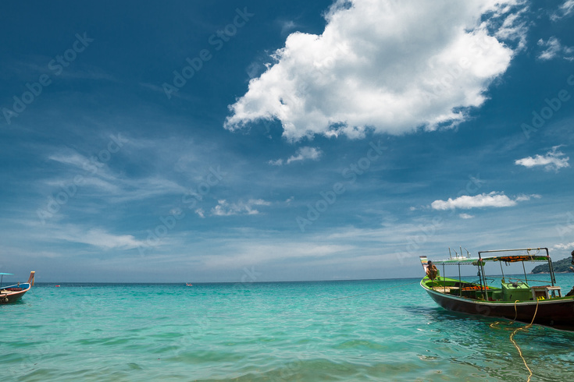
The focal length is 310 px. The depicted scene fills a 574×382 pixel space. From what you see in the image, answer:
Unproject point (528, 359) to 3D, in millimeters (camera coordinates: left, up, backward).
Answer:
(-8590, -6222, -11799)

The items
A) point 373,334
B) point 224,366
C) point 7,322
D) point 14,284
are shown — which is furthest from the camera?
point 14,284

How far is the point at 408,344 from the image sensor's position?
13660 millimetres

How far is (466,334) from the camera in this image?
16618 mm

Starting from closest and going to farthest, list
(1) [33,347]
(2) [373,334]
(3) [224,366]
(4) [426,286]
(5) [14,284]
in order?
1. (3) [224,366]
2. (1) [33,347]
3. (2) [373,334]
4. (4) [426,286]
5. (5) [14,284]

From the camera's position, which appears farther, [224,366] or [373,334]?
[373,334]

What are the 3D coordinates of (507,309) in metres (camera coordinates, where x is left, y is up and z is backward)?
(-13.33, -7.56, -20.15)

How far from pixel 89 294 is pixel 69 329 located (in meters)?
64.5

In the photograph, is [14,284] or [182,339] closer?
[182,339]

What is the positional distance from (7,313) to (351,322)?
3223cm

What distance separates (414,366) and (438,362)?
1.21 metres

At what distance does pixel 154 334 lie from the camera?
16026mm

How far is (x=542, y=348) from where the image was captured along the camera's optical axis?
44.6 feet

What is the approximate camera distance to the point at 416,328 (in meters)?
18.6

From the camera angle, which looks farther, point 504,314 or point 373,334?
point 504,314

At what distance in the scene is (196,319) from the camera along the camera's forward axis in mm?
23167

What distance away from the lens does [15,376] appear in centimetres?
833

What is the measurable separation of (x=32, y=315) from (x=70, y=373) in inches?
924

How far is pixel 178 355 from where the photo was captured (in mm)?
11272

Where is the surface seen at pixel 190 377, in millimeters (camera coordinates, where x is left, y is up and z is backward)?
(2973, -5737, -8605)

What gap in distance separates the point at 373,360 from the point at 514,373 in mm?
4044

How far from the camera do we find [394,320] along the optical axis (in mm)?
22026

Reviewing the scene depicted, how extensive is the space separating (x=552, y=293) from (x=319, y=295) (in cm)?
4511
